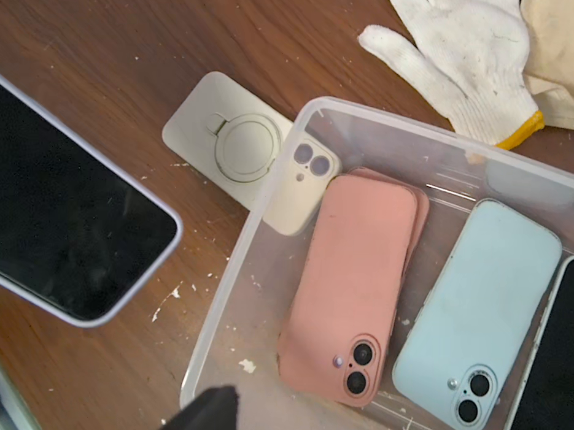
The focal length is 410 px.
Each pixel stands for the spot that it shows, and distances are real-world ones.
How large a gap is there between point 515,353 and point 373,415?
4.39 inches

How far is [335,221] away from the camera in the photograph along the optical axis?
0.321 m

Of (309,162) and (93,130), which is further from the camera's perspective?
(93,130)

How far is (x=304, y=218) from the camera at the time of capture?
1.087 feet

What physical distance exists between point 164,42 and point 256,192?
18.2 centimetres

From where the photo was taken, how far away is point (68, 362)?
39.7 cm

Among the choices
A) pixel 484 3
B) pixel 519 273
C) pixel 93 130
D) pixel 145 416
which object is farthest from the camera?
pixel 93 130

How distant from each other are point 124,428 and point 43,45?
344 millimetres

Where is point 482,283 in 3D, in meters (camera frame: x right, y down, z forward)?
(0.145, 0.048, 0.285)

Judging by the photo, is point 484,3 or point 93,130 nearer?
point 484,3

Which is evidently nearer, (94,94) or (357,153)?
(357,153)

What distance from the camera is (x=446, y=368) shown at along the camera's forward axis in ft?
0.930

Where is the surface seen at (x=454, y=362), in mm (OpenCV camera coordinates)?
(119, 98, 282)

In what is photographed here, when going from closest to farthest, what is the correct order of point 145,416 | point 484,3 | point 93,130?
1. point 484,3
2. point 145,416
3. point 93,130

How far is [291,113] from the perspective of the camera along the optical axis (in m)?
0.376

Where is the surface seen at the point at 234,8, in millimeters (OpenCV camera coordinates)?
(-47, -189, 416)

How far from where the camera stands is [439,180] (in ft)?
0.991

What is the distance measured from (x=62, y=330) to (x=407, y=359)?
282mm

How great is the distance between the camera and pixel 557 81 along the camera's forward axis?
28.9 centimetres

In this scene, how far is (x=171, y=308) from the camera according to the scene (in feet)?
1.240

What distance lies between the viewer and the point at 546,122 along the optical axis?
0.962 feet

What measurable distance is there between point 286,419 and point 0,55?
42.9cm

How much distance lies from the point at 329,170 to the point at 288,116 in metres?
0.080
